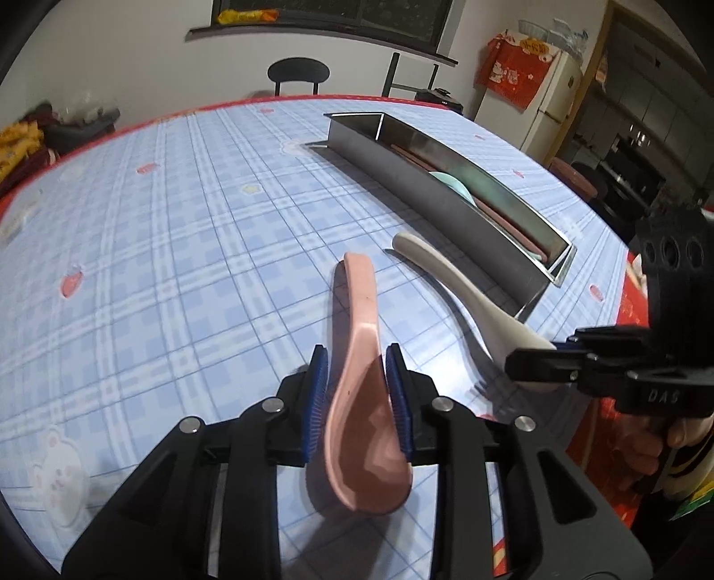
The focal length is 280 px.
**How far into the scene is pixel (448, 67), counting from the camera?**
In this image, the depth of pixel (448, 67) is roughly 1.310 metres.

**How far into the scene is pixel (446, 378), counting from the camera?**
In this image, the depth of pixel (446, 378) is roughly 0.142 metres.

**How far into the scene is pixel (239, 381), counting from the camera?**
In this image, the depth of pixel (239, 381) is roughly 0.119 metres.

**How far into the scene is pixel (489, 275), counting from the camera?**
In this image, the depth of pixel (489, 275) is roughly 0.205 metres.

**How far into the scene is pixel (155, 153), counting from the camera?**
In this image, the depth of pixel (155, 153) is roughly 0.238 metres.

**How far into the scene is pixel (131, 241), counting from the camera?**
In this image, the depth of pixel (131, 241) is roughly 0.155 metres.

